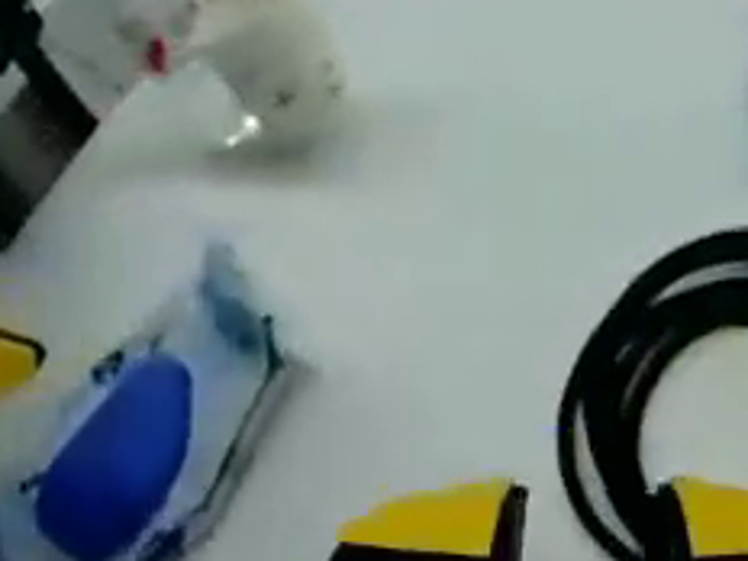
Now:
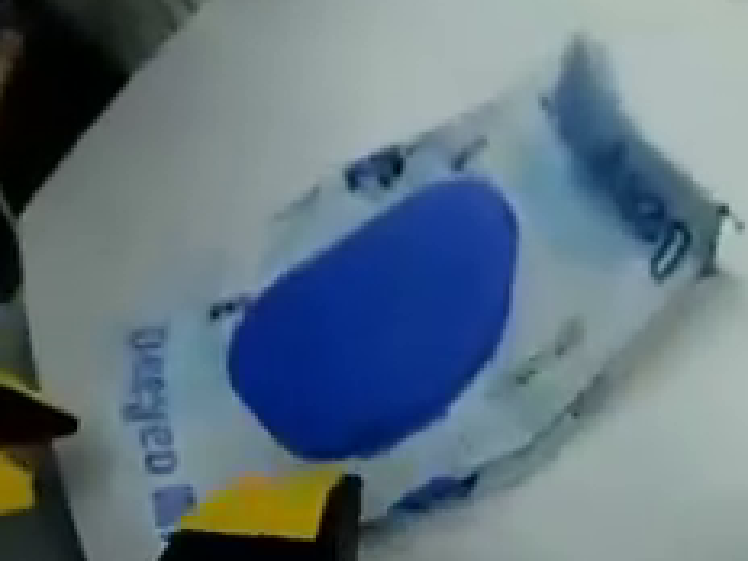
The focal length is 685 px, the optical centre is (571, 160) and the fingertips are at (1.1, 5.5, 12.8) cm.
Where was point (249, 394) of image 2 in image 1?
[52, 534]
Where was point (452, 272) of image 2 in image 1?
[155, 417]
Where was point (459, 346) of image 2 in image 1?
[165, 461]
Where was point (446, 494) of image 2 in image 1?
[166, 551]
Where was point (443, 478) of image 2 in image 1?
[160, 538]
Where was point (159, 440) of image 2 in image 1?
out of view
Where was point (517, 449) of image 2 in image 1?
[197, 508]
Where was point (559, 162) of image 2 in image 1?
[206, 328]
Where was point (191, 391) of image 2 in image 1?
[16, 545]
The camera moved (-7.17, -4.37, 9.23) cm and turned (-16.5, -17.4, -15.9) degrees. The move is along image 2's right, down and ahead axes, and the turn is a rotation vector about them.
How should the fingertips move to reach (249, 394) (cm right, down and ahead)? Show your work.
Same point in image 1: (52, 534)
Lens distortion: too large to triangulate
Depth by eye ≈ 19.7 cm
Right of the camera ≈ -10.5 cm
Down from the camera ≈ 7.7 cm
Offset = (right, down, depth) − fingertips = (-10.5, 7.7, 19.7) − (1.1, 5.5, 12.8) = (-11.6, 2.2, 6.9) cm
Would closing now pinch that exact spot? no
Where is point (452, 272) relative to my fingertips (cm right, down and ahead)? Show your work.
Same point in image 1: (155, 417)
Lens distortion: too large to triangulate
Depth by eye ≈ 19.8 cm
Right of the camera = (x − centre x) × depth / focal length = (452 − 571) × 19.8 / 685 = -3.4 cm
Down from the camera = (y − centre y) × depth / focal length = (272 − 160) × 19.8 / 685 = 3.2 cm
Offset = (right, down, depth) − fingertips = (-3.4, 3.2, 19.8) − (1.1, 5.5, 12.8) = (-4.5, -2.3, 7.0) cm
Would closing now pinch that exact spot? no
